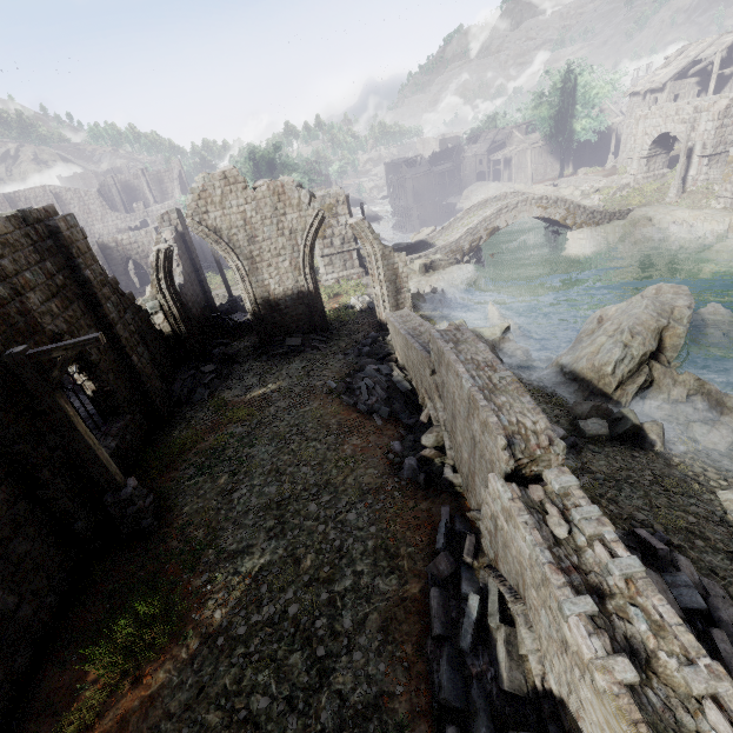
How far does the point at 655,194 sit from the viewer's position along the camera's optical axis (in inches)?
1296

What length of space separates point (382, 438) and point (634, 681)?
7.66 meters

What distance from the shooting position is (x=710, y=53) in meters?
35.8

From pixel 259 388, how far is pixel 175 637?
29.2 feet

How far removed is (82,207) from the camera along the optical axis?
48134mm

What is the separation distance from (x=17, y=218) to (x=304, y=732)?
40.2 ft

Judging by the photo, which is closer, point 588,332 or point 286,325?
point 588,332

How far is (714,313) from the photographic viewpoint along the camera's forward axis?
16.1 meters

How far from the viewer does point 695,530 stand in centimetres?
691

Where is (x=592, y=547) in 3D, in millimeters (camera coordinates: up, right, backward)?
(-1885, 2351, -3897)

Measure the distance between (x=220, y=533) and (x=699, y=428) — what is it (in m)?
13.1

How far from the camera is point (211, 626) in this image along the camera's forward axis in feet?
21.2

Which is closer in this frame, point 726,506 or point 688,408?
point 726,506

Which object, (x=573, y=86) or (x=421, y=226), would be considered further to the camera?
(x=421, y=226)

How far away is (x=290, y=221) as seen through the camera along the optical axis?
15.8m

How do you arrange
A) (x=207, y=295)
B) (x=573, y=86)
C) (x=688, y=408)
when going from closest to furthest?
(x=688, y=408), (x=207, y=295), (x=573, y=86)

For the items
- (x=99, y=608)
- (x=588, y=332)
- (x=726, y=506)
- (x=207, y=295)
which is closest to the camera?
(x=99, y=608)

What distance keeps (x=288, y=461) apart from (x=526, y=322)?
16.3m

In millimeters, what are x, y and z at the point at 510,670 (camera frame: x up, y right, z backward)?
(-3761, 1780, -4631)

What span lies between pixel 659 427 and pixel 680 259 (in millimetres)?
20889

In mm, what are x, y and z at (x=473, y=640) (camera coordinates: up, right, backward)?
(-3740, 1462, -5105)

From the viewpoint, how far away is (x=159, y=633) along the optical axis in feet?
21.2

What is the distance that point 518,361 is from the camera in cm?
1607
